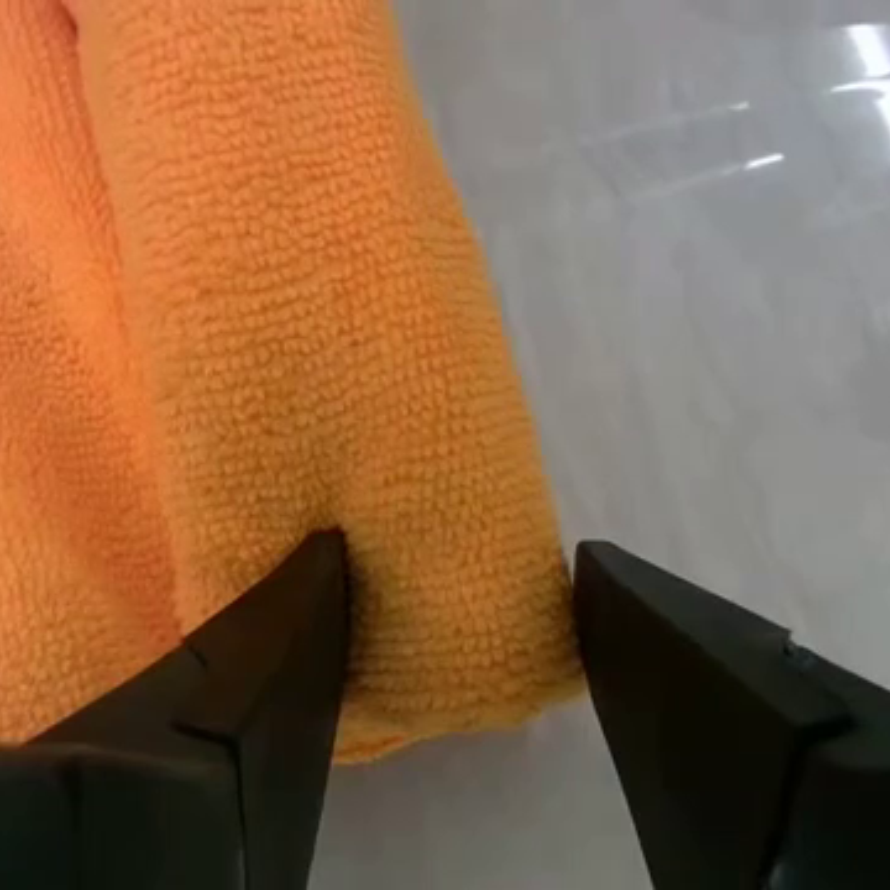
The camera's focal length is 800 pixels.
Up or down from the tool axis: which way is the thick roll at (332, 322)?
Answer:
Up
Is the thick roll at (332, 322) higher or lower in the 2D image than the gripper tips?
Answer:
Higher
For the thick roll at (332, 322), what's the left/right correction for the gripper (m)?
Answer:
Left by 0.018 meters
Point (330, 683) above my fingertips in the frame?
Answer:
No
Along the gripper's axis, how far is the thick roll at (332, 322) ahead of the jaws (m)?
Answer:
0.006 meters
